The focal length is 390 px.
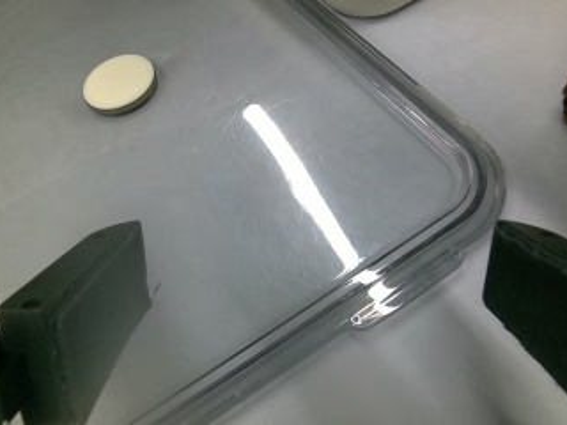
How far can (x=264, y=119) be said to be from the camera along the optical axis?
16.2 cm

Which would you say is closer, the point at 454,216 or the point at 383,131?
the point at 454,216

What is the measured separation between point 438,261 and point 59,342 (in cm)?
10.6

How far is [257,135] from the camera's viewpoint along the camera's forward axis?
0.520ft

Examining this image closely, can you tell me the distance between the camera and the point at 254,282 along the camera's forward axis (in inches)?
5.06

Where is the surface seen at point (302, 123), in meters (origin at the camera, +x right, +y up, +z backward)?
(0.008, 0.037, -0.158)

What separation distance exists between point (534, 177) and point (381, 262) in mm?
62

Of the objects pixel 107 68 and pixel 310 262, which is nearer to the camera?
pixel 310 262

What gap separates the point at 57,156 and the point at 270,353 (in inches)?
5.07

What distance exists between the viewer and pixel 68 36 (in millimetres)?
212

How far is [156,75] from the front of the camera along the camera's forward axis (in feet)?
0.61

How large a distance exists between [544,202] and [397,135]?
0.05 m

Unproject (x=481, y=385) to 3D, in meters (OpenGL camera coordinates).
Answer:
(0.054, -0.047, -0.105)

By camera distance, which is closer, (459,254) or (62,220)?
(459,254)

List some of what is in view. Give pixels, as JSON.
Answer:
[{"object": "clear lid", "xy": [217, 177]}]

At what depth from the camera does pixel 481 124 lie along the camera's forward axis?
146 millimetres

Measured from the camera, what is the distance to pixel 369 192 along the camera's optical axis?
0.454 feet

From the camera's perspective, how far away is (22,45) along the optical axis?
0.21 meters
